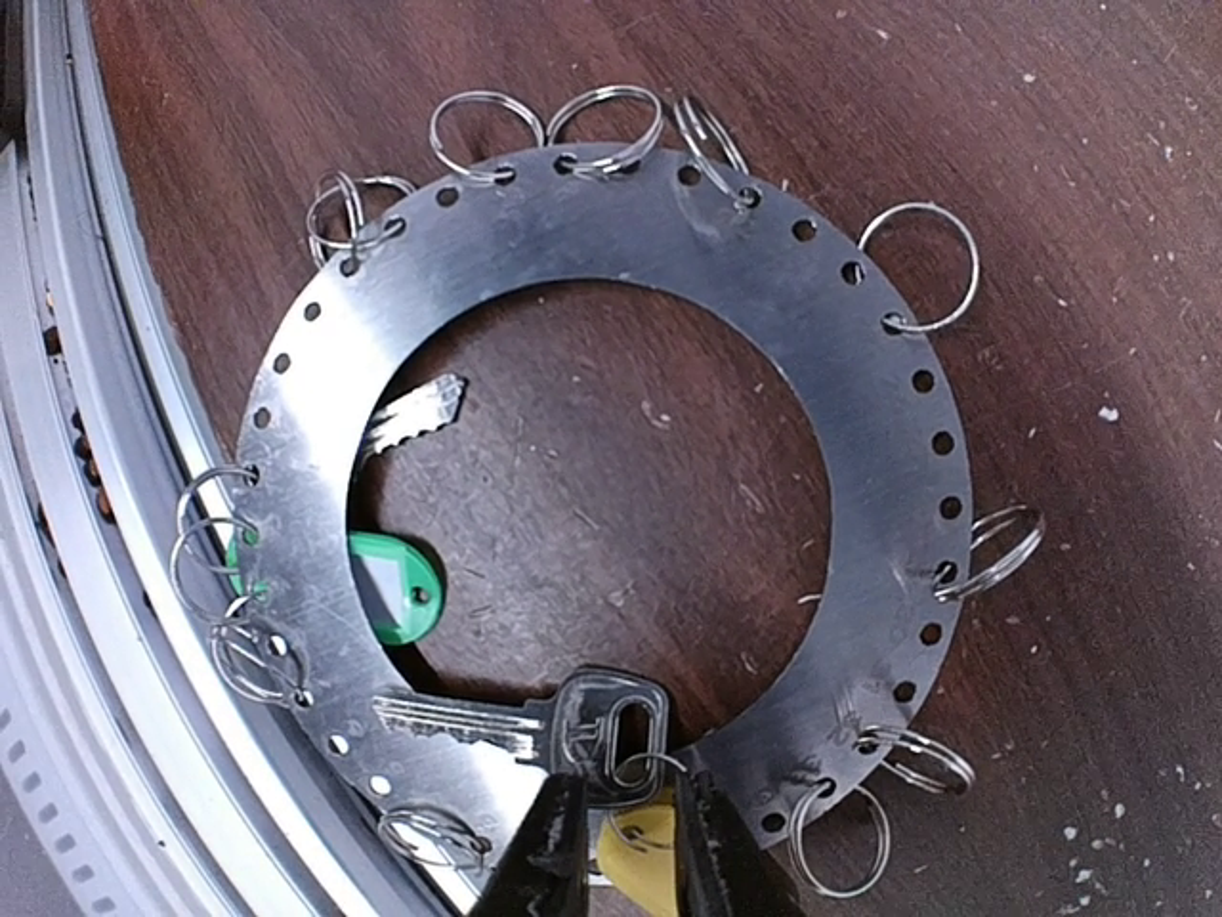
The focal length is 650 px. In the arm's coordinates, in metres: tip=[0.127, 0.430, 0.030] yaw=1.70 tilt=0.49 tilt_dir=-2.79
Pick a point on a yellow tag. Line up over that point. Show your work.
Yellow tag: at (638, 870)
Spot straight below the gripper: (635, 776)
Offset right in the image: about 0.001 m
Offset up in the image: about -0.015 m
Image right, in the arm's axes = (cos(yaw), sin(yaw)) = (cos(1.70), sin(1.70)) = (-0.129, 0.992)
Image up, in the arm's axes = (-sin(yaw), cos(yaw)) = (-0.992, -0.129)
Move = offset right * image right + offset up * image up = 0.001 * (-0.129, 0.992) + (-0.015) * (-0.992, -0.129) = (0.015, 0.003) m
Target = tip + move = (0.127, 0.430) + (0.015, 0.003) = (0.142, 0.433) m
Distance to move = sqrt(0.015^2 + 0.003^2) = 0.015 m
Lined up to begin with (within 0.02 m)? 0.015 < 0.02, so yes
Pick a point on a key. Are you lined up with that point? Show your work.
Key: at (430, 405)
Spot straight below the gripper: (635, 776)
Offset right in the image: about -0.037 m
Offset up in the image: about 0.065 m
Image right, in the arm's axes = (cos(yaw), sin(yaw)) = (cos(1.70), sin(1.70)) = (-0.129, 0.992)
Image up, in the arm's axes = (-sin(yaw), cos(yaw)) = (-0.992, -0.129)
Move = offset right * image right + offset up * image up = -0.037 * (-0.129, 0.992) + 0.065 * (-0.992, -0.129) = (-0.060, -0.045) m
Target = tip + move = (0.127, 0.430) + (-0.060, -0.045) = (0.067, 0.385) m
Distance to move = sqrt((-0.060)^2 + (-0.045)^2) = 0.075 m
Lined up (within 0.02 m)? 0.075 >= 0.02, so no
